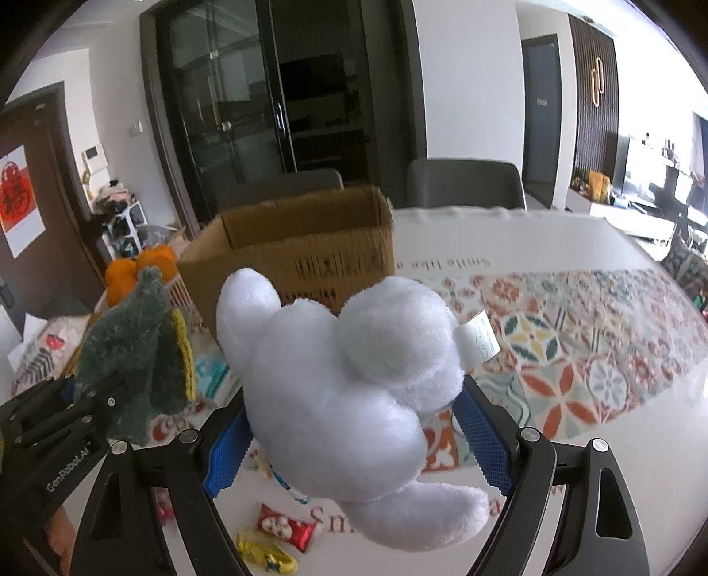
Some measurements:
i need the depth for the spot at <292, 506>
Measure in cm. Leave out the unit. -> 19.5
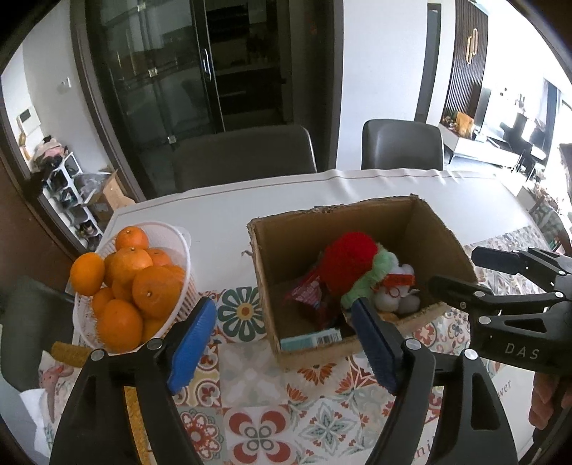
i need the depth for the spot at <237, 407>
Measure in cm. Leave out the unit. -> 23.7
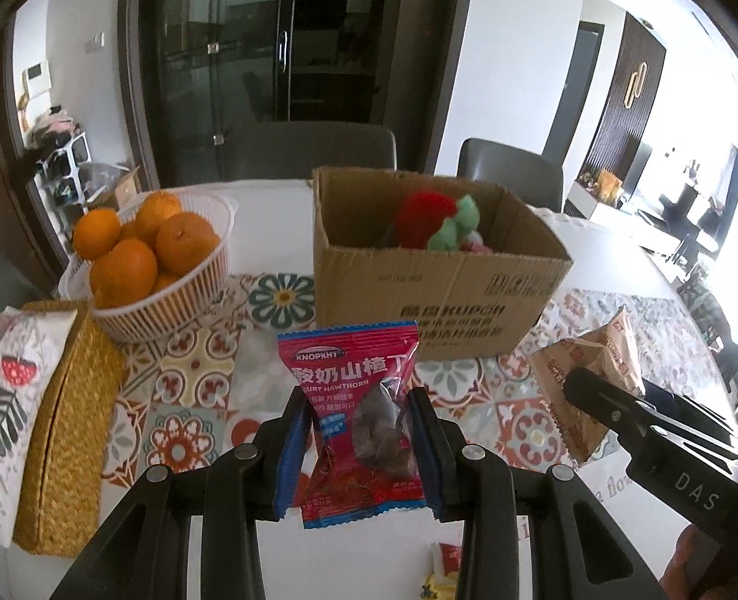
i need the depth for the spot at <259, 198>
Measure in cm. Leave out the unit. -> 53.6
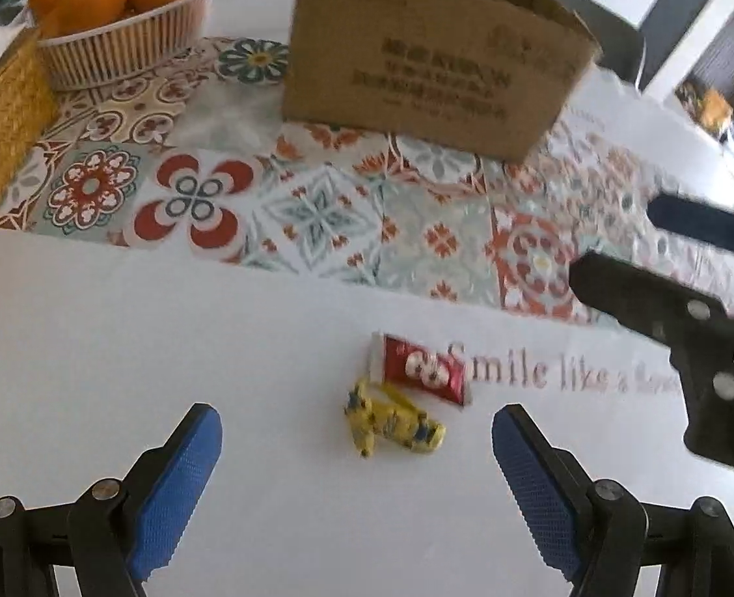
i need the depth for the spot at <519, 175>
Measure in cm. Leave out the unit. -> 35.6
